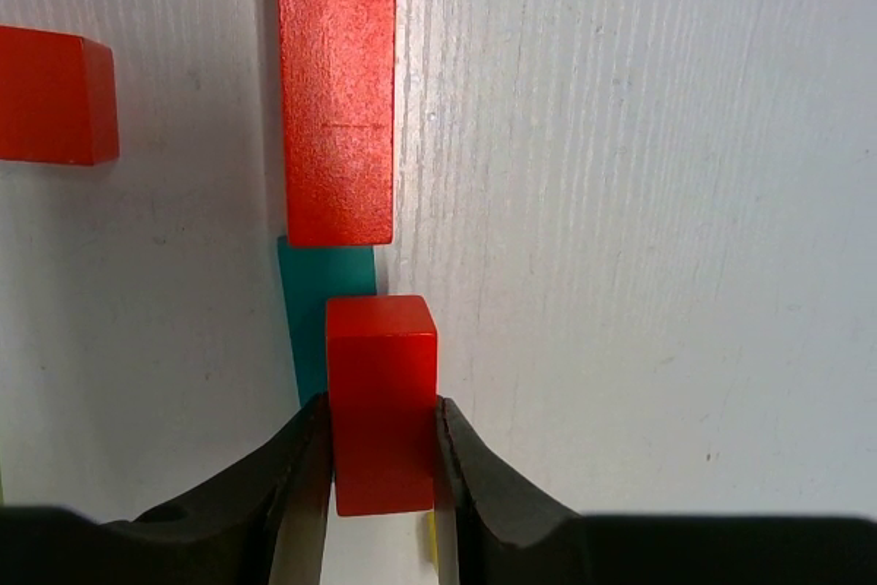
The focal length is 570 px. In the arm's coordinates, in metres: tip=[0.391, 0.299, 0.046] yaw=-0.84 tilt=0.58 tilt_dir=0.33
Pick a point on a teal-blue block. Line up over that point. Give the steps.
Teal-blue block: at (316, 274)
Spot straight below the gripper: (385, 408)
Error right in the image ~ -0.014 m
Error up in the image ~ 0.030 m
Image right, in the arm's axes = (cos(yaw), sin(yaw)) = (cos(-0.84), sin(-0.84)) = (0.667, -0.745)
Image up, in the arm's axes = (-sin(yaw), cos(yaw)) = (0.745, 0.667)
Move = error right * image right + error up * image up = -0.014 * (0.667, -0.745) + 0.030 * (0.745, 0.667) = (0.013, 0.030) m
New position = tip + move = (0.391, 0.299) + (0.013, 0.030) = (0.404, 0.329) m
Distance to move = sqrt(0.013**2 + 0.030**2) = 0.033 m
Lined up to begin with (within 0.02 m)? 0.033 >= 0.02, so no
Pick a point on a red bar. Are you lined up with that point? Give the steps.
Red bar: at (336, 28)
Spot straight below the gripper: (385, 408)
Error right in the image ~ -0.009 m
Error up in the image ~ 0.089 m
Image right, in the arm's axes = (cos(yaw), sin(yaw)) = (cos(-0.84), sin(-0.84)) = (0.667, -0.745)
Image up, in the arm's axes = (-sin(yaw), cos(yaw)) = (0.745, 0.667)
Move = error right * image right + error up * image up = -0.009 * (0.667, -0.745) + 0.089 * (0.745, 0.667) = (0.060, 0.066) m
New position = tip + move = (0.391, 0.299) + (0.060, 0.066) = (0.451, 0.365) m
Distance to move = sqrt(0.060**2 + 0.066**2) = 0.089 m
Lined up (within 0.02 m)? 0.089 >= 0.02, so no
